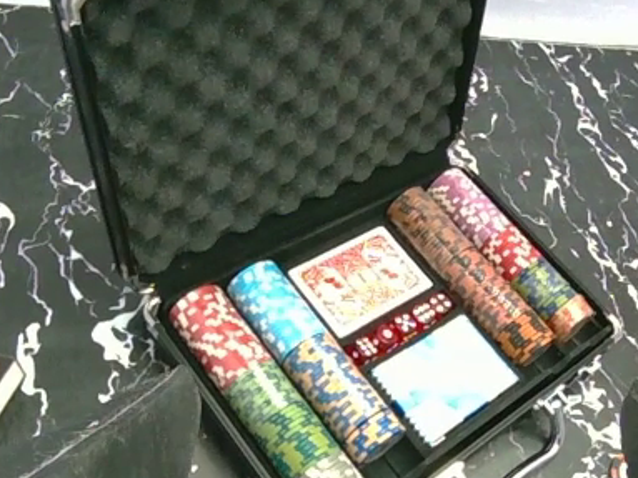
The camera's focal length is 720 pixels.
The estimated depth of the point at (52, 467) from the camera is 9.5 centimeters.
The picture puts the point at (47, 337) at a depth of 50.2 centimeters.
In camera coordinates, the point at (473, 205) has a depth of 57.3 centimeters.
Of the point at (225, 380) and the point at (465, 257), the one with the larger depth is the point at (465, 257).
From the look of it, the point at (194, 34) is 41.6 centimeters from the camera.
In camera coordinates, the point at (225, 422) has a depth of 44.5 centimeters.
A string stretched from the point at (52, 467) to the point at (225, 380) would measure 36.7 centimeters.
